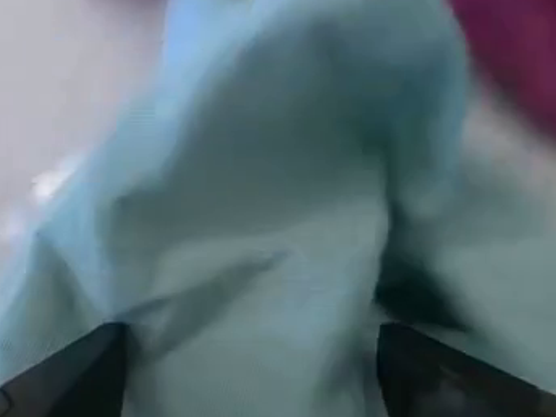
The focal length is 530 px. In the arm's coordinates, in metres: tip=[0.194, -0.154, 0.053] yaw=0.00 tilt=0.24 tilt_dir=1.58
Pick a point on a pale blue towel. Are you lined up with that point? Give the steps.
Pale blue towel: pixel (256, 288)
Going straight down, the gripper lands at: (258, 349)
Error right in the picture ≈ -0.001 m
Error up in the picture ≈ 0.013 m
Picture right, in the arm's axes = (cos(yaw), sin(yaw)) = (cos(0.00), sin(0.00)) = (1.000, 0.000)
Picture up, in the arm's axes = (-sin(yaw), cos(yaw)) = (0.000, 1.000)
Move = error right × picture right + error up × picture up = -0.001 × (1.000, 0.000) + 0.013 × (0.000, 1.000) = (-0.001, 0.013) m
New position = tip + move = (0.194, -0.154) + (-0.001, 0.013) = (0.193, -0.141) m
Length of the move = √((-0.001)² + 0.013²) = 0.013 m
Lined up (within 0.02 m)? 0.013 < 0.02, so yes
